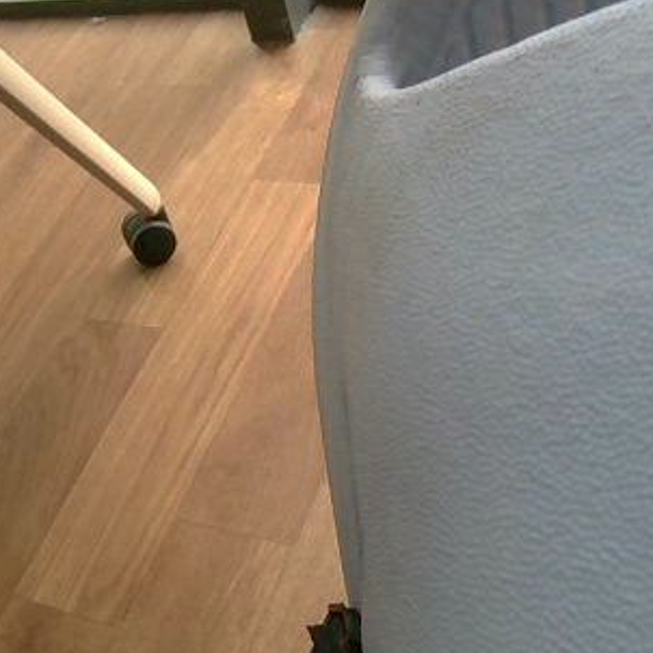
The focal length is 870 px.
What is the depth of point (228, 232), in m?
0.94
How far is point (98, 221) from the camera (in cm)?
102.2
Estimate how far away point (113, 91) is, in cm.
120.2
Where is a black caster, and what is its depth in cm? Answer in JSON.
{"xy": [152, 238], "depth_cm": 93.5}
